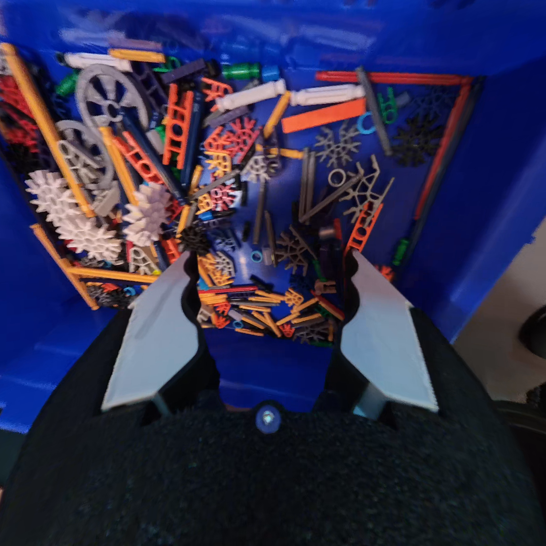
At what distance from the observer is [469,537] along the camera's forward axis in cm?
3.7

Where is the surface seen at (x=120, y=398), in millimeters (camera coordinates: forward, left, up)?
(59, 39, -32)

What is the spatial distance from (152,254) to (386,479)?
17.8 centimetres

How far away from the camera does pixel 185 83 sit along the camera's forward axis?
115mm

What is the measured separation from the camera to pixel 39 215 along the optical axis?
162mm

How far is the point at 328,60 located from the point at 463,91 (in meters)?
0.061

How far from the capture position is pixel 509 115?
0.086 m

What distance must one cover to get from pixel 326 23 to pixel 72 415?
0.132 metres

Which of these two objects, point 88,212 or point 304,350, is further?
point 304,350

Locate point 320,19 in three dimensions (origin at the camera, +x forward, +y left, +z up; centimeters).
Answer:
(7.1, -1.5, 7.8)

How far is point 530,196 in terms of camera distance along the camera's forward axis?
0.261ft

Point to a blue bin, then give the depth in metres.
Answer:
(266, 363), 0.186 metres

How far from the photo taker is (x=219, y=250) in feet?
0.546

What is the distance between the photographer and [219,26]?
8.1 cm

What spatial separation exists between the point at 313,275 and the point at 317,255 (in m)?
0.019

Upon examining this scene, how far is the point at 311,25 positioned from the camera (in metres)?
0.075

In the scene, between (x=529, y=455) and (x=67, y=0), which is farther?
(x=529, y=455)

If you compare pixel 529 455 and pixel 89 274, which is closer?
pixel 529 455
